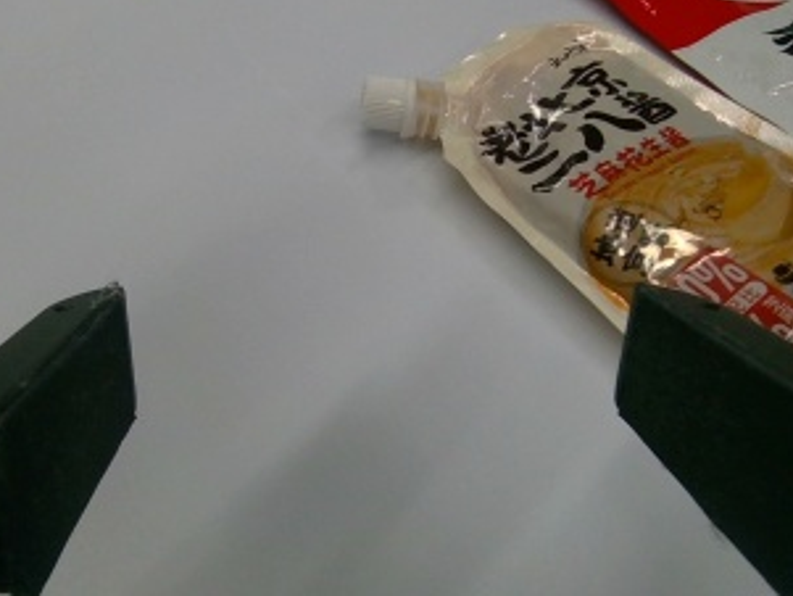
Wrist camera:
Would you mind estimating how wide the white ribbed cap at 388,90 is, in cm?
about 1.6 cm
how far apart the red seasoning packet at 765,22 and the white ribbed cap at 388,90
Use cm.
about 13.9 cm
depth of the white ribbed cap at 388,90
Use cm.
about 18.8 cm
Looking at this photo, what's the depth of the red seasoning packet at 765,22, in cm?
about 20.1 cm
